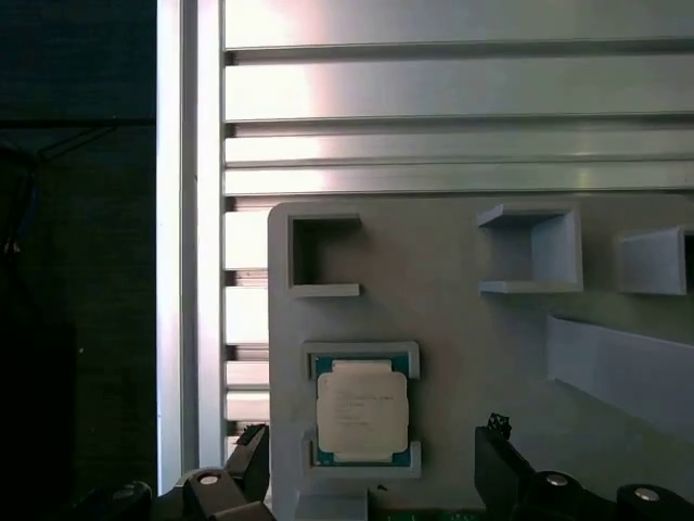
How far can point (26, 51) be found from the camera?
3.704 ft

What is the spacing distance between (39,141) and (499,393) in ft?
3.969

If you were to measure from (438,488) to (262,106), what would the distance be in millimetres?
220

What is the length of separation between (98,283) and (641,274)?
118.3 centimetres

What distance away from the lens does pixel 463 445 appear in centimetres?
21.7

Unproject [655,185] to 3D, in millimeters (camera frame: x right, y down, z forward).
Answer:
(162, -42, 222)

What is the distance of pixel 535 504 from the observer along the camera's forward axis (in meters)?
0.095

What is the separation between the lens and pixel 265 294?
0.751ft

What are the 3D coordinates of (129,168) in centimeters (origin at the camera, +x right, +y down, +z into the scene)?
(-55.4, -25.0, 109.5)

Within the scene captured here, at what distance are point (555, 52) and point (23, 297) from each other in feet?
4.200

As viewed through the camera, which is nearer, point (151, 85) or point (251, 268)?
point (251, 268)

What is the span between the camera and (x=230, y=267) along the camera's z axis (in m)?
0.231

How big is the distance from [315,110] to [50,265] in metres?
1.152

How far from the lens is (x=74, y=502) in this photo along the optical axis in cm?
107.7

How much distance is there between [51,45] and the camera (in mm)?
1124

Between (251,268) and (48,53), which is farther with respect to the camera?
(48,53)

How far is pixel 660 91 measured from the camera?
22.2 cm

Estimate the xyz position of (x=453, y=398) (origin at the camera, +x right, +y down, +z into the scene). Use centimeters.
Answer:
(5.5, 6.7, 21.8)

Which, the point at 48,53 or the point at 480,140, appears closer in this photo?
the point at 480,140

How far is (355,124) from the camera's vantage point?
0.755 ft

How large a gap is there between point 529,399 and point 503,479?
11.6cm
